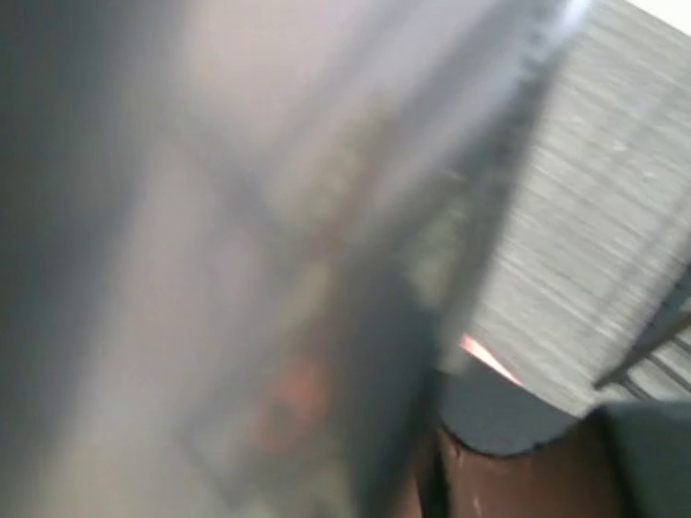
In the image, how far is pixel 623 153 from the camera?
0.405 meters

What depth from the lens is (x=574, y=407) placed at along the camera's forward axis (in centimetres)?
34.0

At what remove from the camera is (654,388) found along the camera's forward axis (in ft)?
1.135

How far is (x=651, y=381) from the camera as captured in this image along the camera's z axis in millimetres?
347

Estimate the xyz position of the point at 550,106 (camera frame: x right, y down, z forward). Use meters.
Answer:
(0.117, -0.087, 0.414)

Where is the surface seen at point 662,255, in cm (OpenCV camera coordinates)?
(16.2, -0.2, 37.9)

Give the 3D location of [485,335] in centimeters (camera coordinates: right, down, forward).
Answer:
(6.6, 3.6, 35.3)

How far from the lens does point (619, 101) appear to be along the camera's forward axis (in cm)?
42.0

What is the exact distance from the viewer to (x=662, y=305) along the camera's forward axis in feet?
1.196

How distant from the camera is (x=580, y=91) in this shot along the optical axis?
1.380 feet

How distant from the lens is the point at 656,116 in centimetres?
41.8

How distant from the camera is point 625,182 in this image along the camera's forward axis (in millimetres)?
397
